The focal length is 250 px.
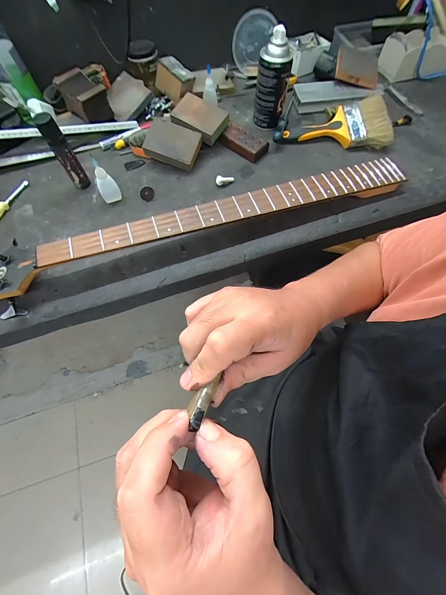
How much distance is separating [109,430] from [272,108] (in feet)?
3.940

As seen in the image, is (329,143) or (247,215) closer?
(247,215)

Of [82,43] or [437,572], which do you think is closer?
[437,572]

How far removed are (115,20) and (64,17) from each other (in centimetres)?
11.6

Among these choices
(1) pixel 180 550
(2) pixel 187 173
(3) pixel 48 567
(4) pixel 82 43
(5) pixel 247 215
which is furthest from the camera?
(3) pixel 48 567

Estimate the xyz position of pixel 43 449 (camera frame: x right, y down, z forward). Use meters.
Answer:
(-0.698, 0.592, 0.970)

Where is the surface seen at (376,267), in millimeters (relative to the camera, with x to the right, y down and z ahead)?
(209, -41, 340)

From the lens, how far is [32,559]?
833 millimetres

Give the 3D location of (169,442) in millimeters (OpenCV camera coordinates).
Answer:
(-31, 83, 143)

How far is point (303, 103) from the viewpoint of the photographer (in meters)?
0.577

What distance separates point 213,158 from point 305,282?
38.3 centimetres

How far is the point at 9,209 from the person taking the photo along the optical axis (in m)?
0.479

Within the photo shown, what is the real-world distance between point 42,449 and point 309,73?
152.2cm

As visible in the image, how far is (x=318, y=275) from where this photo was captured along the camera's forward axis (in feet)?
1.027

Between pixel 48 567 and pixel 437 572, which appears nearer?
pixel 437 572

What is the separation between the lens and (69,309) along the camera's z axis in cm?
39.4

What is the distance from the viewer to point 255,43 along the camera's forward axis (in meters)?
0.654

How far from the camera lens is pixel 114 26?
1.757 feet

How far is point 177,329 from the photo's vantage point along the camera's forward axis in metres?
1.131

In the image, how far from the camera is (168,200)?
489 mm

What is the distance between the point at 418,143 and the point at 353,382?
1.905 feet

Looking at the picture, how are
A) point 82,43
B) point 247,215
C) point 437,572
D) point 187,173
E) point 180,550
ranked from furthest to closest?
point 82,43
point 187,173
point 247,215
point 437,572
point 180,550

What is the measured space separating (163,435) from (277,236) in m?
0.375
